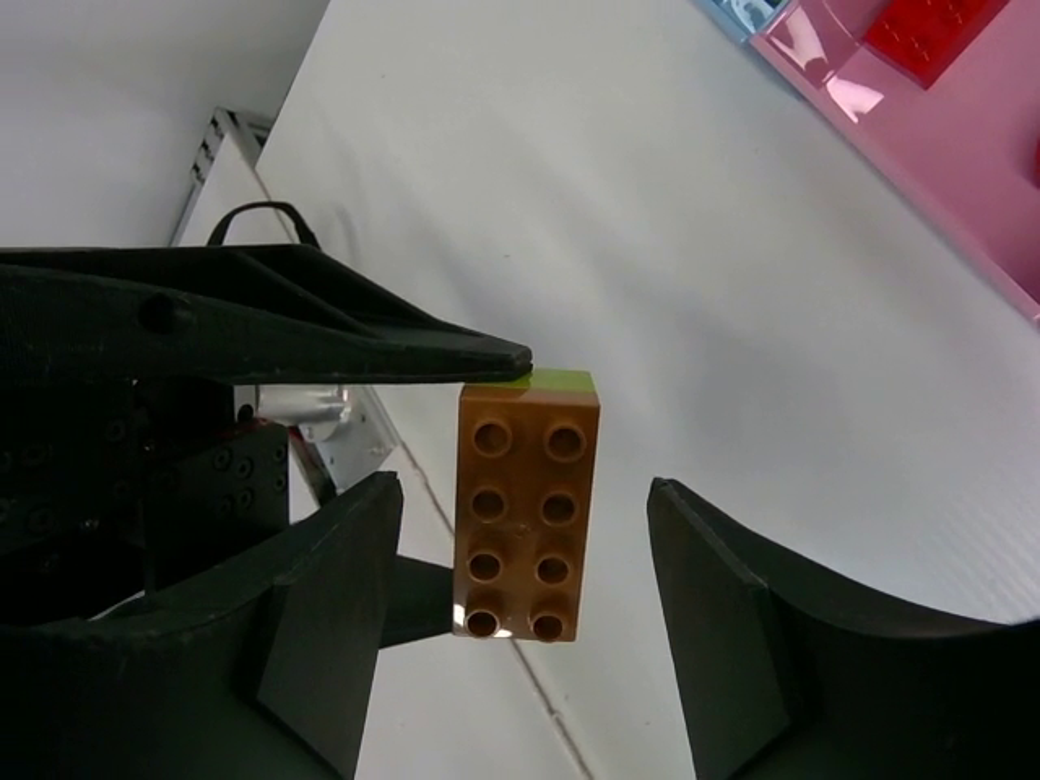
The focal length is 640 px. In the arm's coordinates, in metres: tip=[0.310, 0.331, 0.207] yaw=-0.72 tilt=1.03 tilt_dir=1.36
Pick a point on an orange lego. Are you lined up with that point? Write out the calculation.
Orange lego: at (528, 431)
Where the gripper would land if lowered vertically: (519, 490)
Offset right in the picture ≈ 0.006 m
Offset up in the picture ≈ 0.014 m
Picture right, in the arm's axes = (cos(yaw), sin(yaw)) = (cos(-0.72), sin(-0.72)) = (0.752, -0.659)
Picture up, in the arm's axes = (-sin(yaw), cos(yaw)) = (0.659, 0.752)
Move = offset right × picture right + offset up × picture up = 0.006 × (0.752, -0.659) + 0.014 × (0.659, 0.752) = (0.014, 0.007) m
Goal = tip + move = (0.310, 0.331) + (0.014, 0.007) = (0.324, 0.338) m
Distance to move = √(0.014² + 0.007²) = 0.016 m
Lined up (within 0.02 m)? 0.016 < 0.02, so yes
